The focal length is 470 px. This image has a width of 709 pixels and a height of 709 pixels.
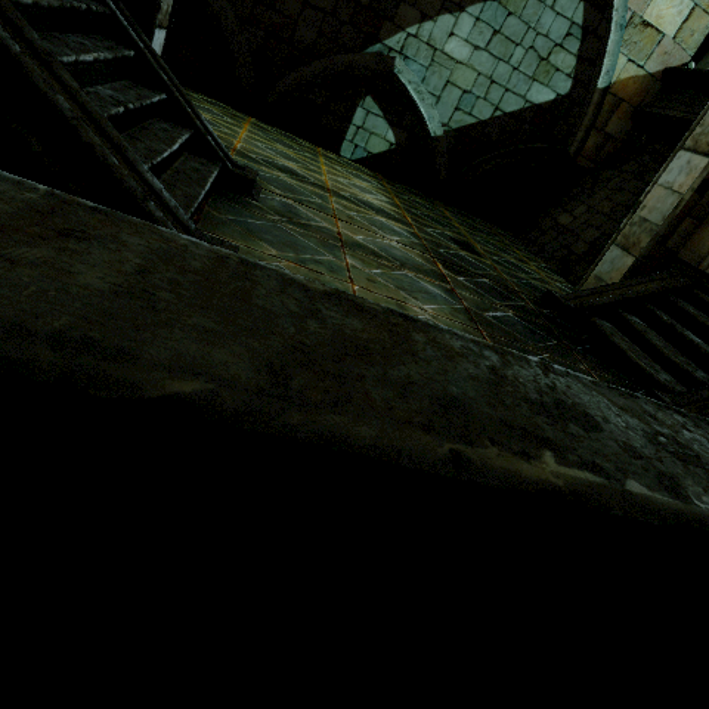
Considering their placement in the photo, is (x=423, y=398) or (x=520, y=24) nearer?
(x=423, y=398)

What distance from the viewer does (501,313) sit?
5.43 meters

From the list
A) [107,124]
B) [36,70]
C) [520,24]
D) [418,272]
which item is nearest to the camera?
[36,70]

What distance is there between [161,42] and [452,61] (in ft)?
20.0

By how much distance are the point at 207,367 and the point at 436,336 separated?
84 cm

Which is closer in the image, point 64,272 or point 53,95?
point 64,272

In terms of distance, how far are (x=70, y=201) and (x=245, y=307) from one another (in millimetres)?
571

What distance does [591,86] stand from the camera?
953cm

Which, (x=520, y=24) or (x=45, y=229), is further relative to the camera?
(x=520, y=24)

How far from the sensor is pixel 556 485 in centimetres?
117

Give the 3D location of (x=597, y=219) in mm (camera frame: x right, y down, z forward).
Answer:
(5012, -2804, 9376)

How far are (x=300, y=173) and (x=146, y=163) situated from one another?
12.9 feet

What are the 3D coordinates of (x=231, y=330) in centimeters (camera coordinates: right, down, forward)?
(-28, -6, 110)

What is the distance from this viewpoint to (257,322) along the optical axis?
117 cm

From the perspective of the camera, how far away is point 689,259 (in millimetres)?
6873

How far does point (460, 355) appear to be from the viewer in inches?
60.2

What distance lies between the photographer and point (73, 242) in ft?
3.64

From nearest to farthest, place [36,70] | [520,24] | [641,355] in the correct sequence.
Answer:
[36,70]
[641,355]
[520,24]

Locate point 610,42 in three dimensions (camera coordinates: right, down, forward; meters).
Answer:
(5.26, -6.42, 9.01)

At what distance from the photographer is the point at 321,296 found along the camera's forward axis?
1.45 m

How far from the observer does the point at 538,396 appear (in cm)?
153

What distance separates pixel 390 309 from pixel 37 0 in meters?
3.26

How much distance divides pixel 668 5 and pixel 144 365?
1252cm
